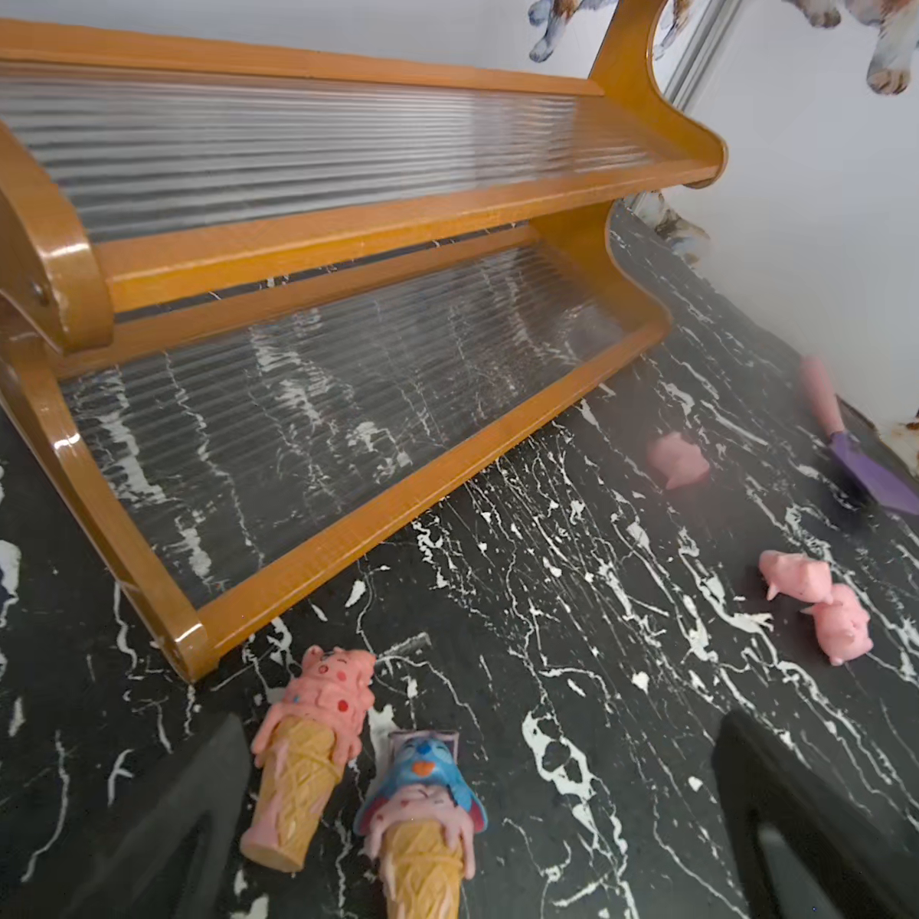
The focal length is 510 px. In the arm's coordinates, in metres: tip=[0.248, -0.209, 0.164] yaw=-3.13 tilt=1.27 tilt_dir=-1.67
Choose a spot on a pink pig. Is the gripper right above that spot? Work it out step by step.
Pink pig: at (844, 639)
Going straight down, the gripper lands at: (343, 870)
Error right in the picture ≈ 0.304 m
Error up in the picture ≈ 0.124 m
Picture right, in the arm's axes = (cos(yaw), sin(yaw)) = (cos(-3.13), sin(-3.13)) = (-1.000, -0.012)
Picture up, in the arm's axes = (-sin(yaw), cos(yaw)) = (0.012, -1.000)
Move = error right × picture right + error up × picture up = 0.304 × (-1.000, -0.012) + 0.124 × (0.012, -1.000) = (-0.303, -0.128) m
Target = tip + move = (0.248, -0.209) + (-0.303, -0.128) = (-0.055, -0.337) m
Distance to move = √((-0.303)² + (-0.128)²) = 0.329 m
Lined up (within 0.02 m)? 0.329 ≥ 0.02, so no
